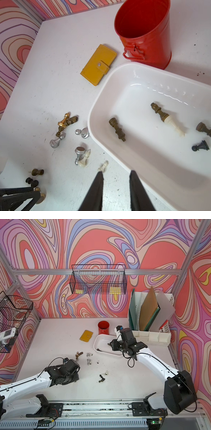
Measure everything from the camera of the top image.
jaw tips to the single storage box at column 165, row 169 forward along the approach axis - 0.10 meters
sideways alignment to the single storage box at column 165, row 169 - right: 0.09 meters
